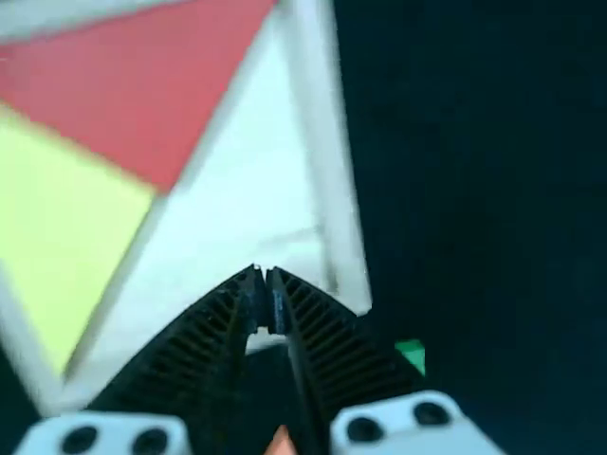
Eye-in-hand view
What's the camera depth reading for the spot at (379, 15)? No need to be exact. Use a full sentence.
Answer: Along the camera's viewing axis, the spot at (379, 15) is 0.14 m out.
Taking 0.1 m as the threshold, is the spot at (146, 108) beyond it from the camera?
Answer: yes
Relative to the spot at (156, 353), how far back does the spot at (259, 413) sit? No need to be exact. Use a full sentence.
Answer: The difference in camera distance, the spot at (259, 413) minus the spot at (156, 353), is 0.08 m.
distance from the spot at (238, 308) to the spot at (156, 353)? No need to be exact. Use a full sentence.
Answer: A string stretched from the spot at (238, 308) to the spot at (156, 353) would measure 0.02 m.
is the spot at (164, 231) closer than 0.06 m to the camera
Answer: no
How far does the spot at (384, 310) lie from the point of view of this shot? No need to be exact. Use a full sentence.
Answer: The spot at (384, 310) is at a depth of 0.17 m.
At what distance from the camera does the spot at (238, 308) appear? No need to be exact. Use a full sentence.
Answer: The image puts the spot at (238, 308) at a depth of 0.11 m.
Kindly provide the distance between the spot at (164, 231) and the spot at (146, 108). No need to be exact. Use a full sentence.
Answer: A string stretched from the spot at (164, 231) to the spot at (146, 108) would measure 0.04 m.
